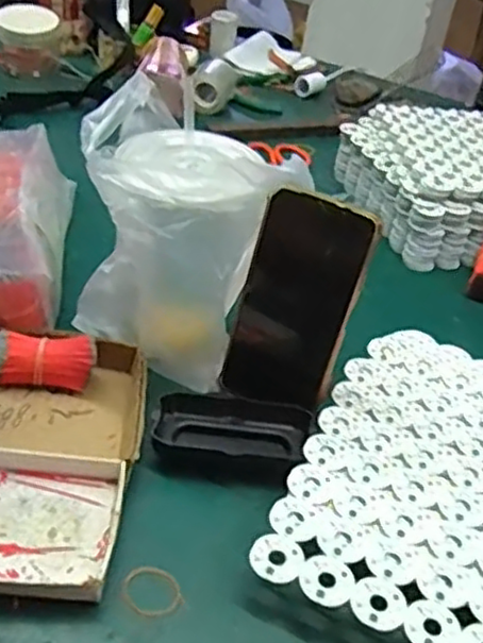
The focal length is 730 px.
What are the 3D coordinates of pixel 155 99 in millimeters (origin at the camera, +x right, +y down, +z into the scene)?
(-64, -166, 548)

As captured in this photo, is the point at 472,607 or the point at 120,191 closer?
the point at 472,607

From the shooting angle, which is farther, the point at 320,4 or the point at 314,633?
the point at 320,4

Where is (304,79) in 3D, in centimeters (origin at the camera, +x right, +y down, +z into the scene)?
(8.8, -33.8, 102.4)

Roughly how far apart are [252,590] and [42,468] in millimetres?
160

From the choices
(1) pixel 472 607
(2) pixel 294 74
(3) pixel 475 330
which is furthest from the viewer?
(2) pixel 294 74

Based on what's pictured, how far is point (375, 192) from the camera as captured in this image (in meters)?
0.786

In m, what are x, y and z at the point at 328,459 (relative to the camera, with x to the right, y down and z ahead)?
(0.057, 0.092, 0.480)

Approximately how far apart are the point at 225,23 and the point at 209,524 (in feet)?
2.680

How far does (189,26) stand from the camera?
3.748 ft

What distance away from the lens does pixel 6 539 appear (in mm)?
432

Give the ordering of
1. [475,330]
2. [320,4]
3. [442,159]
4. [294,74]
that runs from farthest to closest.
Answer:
[320,4] > [294,74] > [442,159] > [475,330]

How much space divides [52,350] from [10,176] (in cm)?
22.0

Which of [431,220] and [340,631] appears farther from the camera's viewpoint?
[431,220]

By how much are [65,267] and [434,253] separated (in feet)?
1.180

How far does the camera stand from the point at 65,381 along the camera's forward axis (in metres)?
0.524

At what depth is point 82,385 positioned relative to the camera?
1.739 ft

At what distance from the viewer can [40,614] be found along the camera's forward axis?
0.405 meters

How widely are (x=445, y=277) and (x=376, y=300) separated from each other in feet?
0.340

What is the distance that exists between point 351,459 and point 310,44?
1.843 meters

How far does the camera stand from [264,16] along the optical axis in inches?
94.02

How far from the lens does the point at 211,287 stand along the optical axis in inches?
19.81

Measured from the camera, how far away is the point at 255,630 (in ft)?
1.364
